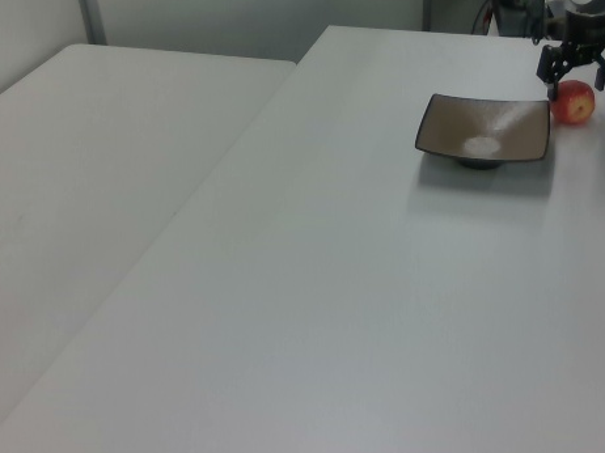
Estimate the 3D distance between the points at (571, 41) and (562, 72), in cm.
6.0
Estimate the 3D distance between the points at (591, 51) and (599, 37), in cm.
4.6
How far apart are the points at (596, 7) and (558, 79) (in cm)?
23.9
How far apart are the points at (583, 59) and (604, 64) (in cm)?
4.3
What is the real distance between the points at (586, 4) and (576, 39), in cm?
17.7
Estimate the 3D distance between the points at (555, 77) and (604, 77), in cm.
10.0
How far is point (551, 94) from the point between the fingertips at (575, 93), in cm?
5.3
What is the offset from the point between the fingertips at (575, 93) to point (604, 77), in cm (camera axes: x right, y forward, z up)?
4.4, -2.1, 2.4
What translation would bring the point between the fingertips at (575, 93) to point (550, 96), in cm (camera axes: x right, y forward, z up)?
-5.1, -1.8, -0.8
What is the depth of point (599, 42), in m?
1.354
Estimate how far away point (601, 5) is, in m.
1.177
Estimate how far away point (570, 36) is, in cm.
136.3
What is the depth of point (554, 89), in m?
1.432
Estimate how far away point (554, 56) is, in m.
1.382
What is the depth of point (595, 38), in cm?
134.7
